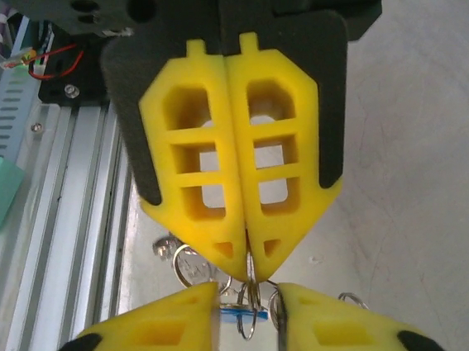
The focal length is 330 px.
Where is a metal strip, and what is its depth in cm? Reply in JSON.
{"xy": [51, 329], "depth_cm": 25.1}
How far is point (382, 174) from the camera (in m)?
0.311
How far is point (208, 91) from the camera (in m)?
0.073
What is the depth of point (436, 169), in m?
0.314
